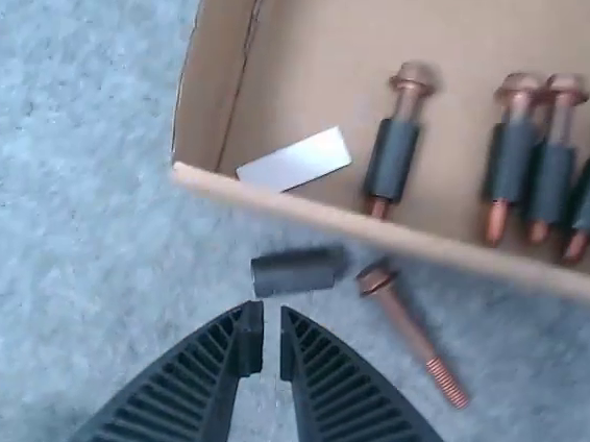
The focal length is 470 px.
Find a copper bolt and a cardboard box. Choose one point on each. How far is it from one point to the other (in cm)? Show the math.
Copper bolt: at (374, 280), depth ≈ 20.1 cm
Cardboard box: at (287, 65), depth ≈ 21.6 cm
Difference across the image ≈ 10.5 cm
Depth difference = 21.6 - 20.1 = 1.5 cm
Total distance = sqrt(difference across the image^2 + depth difference^2) = sqrt(10.5^2 + 1.5^2) = 10.6 cm
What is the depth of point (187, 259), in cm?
21.4
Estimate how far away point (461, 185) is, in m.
0.216
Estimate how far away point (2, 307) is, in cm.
21.2
